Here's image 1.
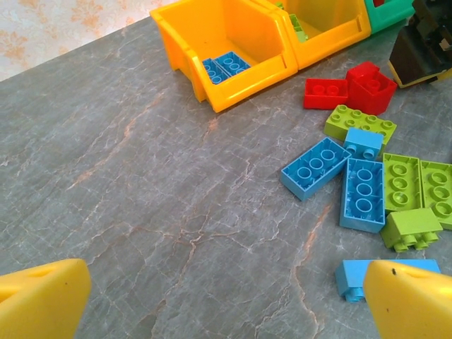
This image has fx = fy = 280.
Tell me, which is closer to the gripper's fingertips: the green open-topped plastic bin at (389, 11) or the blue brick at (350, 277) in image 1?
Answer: the blue brick
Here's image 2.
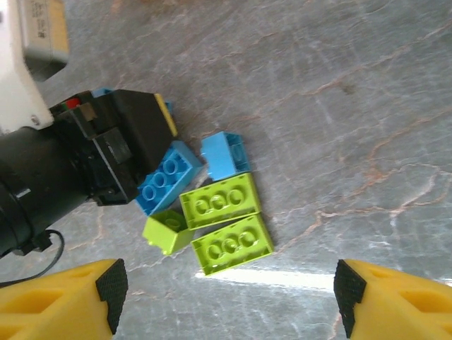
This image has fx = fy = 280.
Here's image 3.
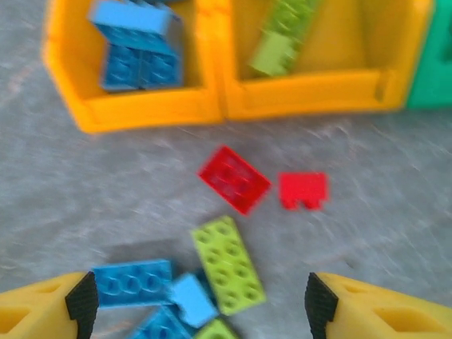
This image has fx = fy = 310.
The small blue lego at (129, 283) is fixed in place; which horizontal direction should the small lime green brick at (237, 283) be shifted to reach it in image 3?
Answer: left
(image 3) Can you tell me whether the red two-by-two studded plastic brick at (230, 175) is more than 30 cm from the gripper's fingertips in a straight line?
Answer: no
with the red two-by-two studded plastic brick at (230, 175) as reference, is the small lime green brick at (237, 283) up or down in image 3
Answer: down
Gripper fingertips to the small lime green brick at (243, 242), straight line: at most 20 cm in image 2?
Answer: yes
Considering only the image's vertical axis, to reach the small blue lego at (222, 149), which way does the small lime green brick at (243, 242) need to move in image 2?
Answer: up
